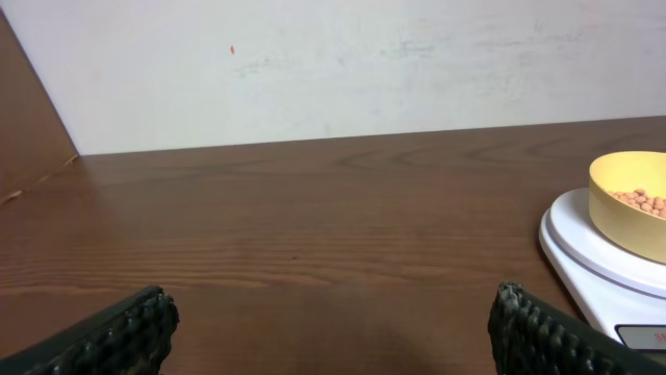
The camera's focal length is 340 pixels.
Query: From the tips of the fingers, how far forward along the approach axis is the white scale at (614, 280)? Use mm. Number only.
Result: 132
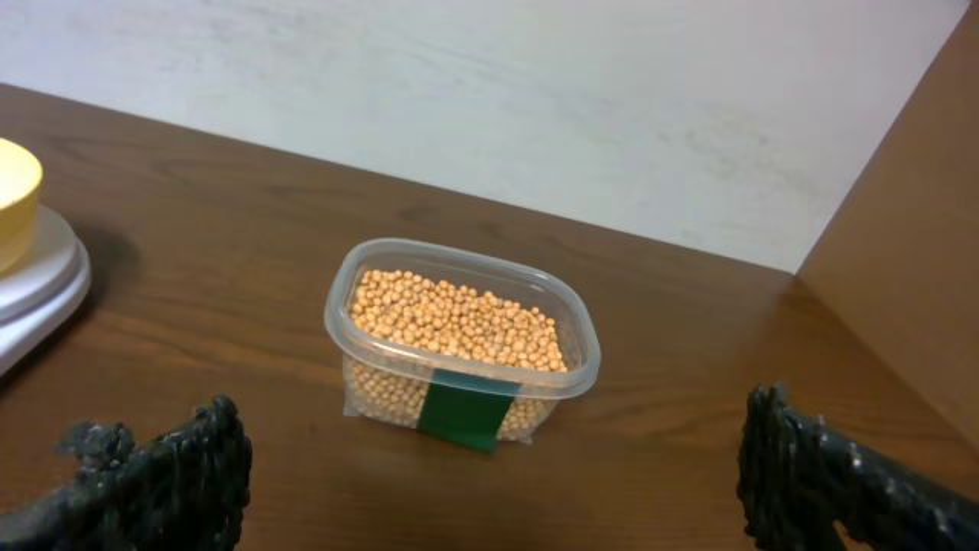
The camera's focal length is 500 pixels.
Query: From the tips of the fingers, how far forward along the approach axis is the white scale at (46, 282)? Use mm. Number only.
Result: 162
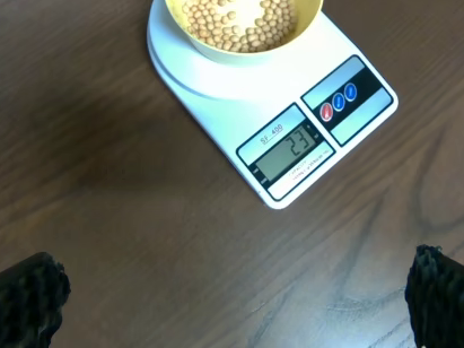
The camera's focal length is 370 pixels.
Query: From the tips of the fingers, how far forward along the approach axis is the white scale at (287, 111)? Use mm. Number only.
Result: 220
